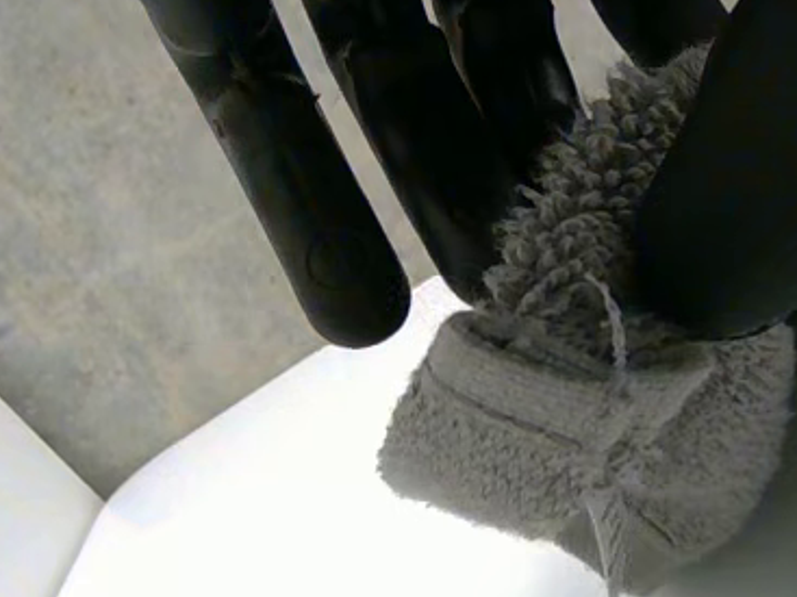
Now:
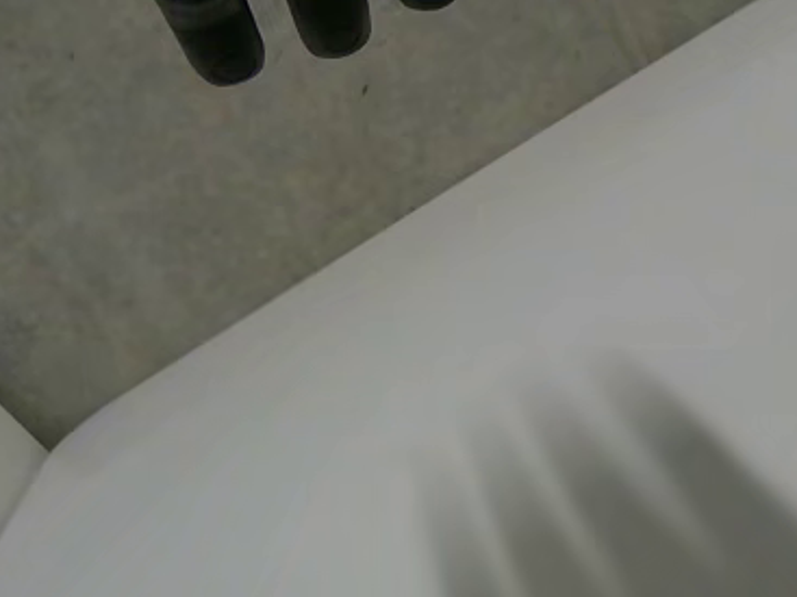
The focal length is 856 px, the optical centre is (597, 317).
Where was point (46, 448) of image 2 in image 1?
[101, 497]
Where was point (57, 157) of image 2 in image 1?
[115, 203]
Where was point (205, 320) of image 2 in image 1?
[259, 365]
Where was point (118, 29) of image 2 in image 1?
[177, 74]
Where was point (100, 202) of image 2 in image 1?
[157, 248]
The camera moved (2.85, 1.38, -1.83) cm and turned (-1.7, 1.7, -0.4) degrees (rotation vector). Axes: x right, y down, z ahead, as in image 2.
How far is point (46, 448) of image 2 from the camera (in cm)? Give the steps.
Same point in image 1: (101, 497)
Lens distortion: small
With the camera's turn undone = (101, 497) rotated by (1.7, -1.7, 0.4) degrees = (68, 470)
Disparity in x = 68 - 46 = 22 px
Pixels from centre = 68 - 597 = -529 px
Depth = (focal length · move right - pixels from centre · move ahead) / disparity = (856 · 2.85 - (-529) · (-1.83)) / 22 = (2439.6 - 968.07) / 22 = 1471.53 / 22 = 66.9 cm
